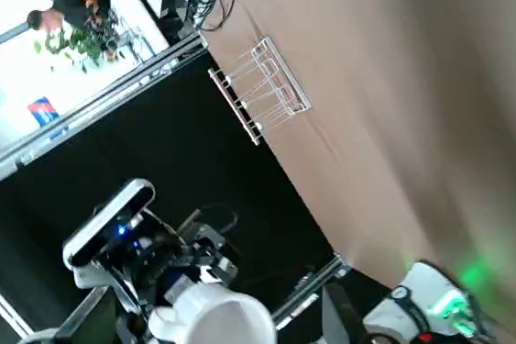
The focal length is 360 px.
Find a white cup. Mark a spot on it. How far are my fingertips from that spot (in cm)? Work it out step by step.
Where the fingertips would meet: pixel (221, 288), depth ≈ 15.6 cm
White cup: pixel (222, 329), depth ≈ 32.5 cm
Forward = object depth - fingertip depth = 32.5 - 15.6 = 16.9 cm
Right of the fingertips ≈ -0.8 cm
Down from the fingertips ≈ 9.8 cm
Total distance = √(forward² + right² + down²) = √(16.9² + (-0.8)² + 9.8²) = 19.6 cm
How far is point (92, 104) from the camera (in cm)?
132.9
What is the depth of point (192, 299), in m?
0.336
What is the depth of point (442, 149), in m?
0.664
